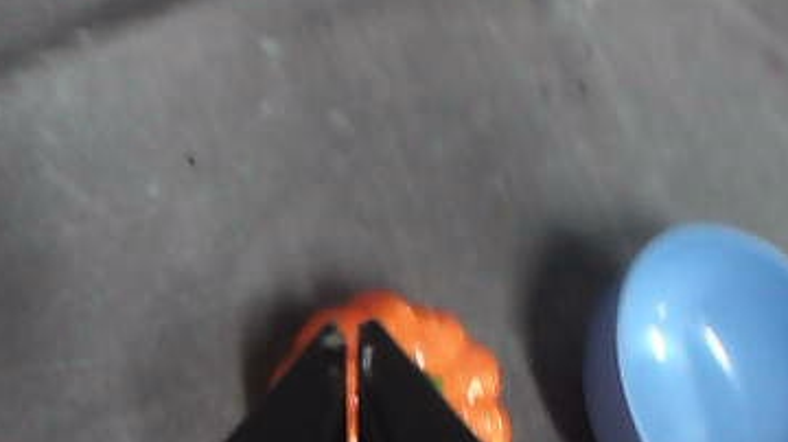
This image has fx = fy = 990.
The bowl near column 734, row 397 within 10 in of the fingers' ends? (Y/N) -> N
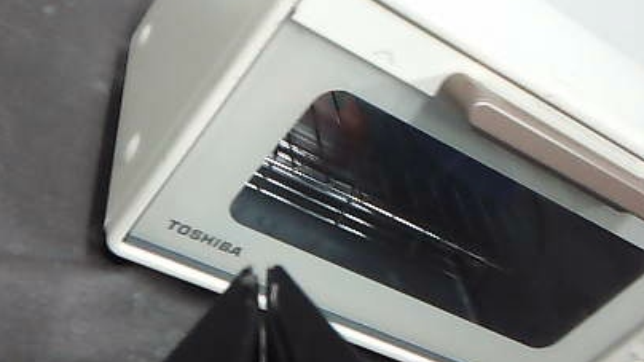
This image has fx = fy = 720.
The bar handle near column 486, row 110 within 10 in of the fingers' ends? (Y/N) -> Y
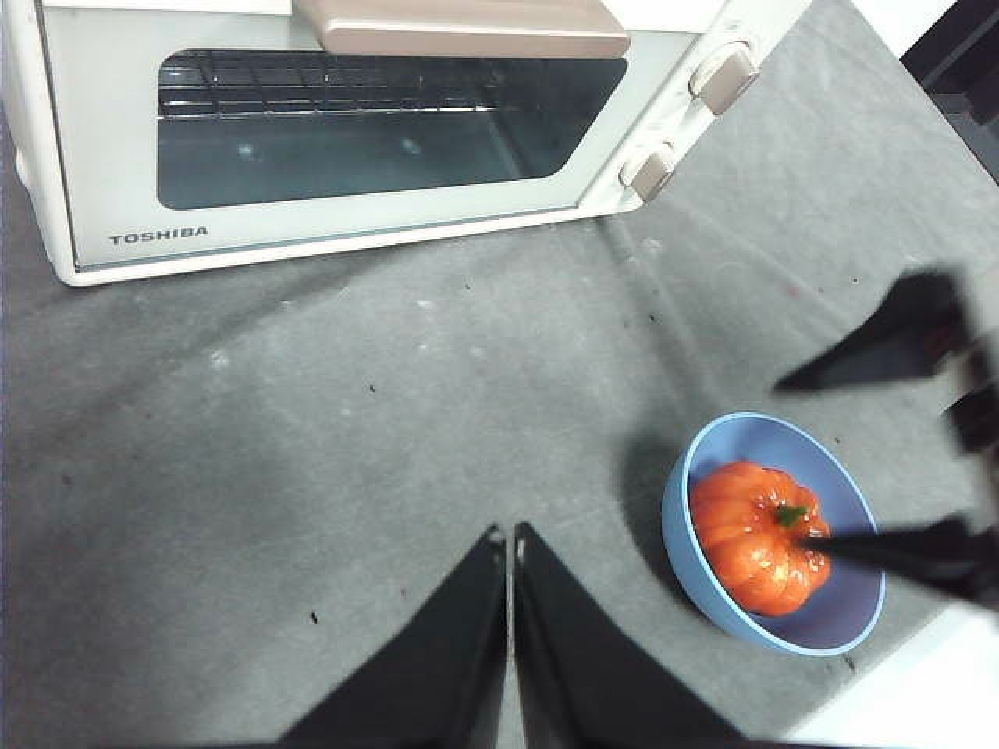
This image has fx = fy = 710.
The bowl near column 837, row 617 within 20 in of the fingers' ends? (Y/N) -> Y
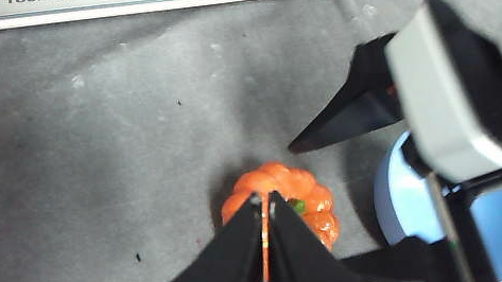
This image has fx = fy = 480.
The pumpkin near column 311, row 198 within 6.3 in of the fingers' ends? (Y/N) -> N
